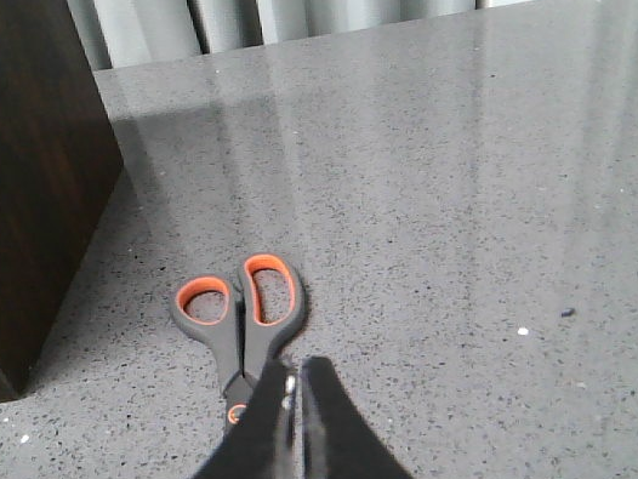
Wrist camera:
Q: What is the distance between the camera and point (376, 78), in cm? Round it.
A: 59
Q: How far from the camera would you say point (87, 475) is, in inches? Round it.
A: 11
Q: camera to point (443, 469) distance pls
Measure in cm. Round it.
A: 25
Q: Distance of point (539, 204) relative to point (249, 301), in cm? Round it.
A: 20
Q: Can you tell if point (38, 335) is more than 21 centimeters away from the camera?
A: Yes
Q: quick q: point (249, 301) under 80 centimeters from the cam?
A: Yes
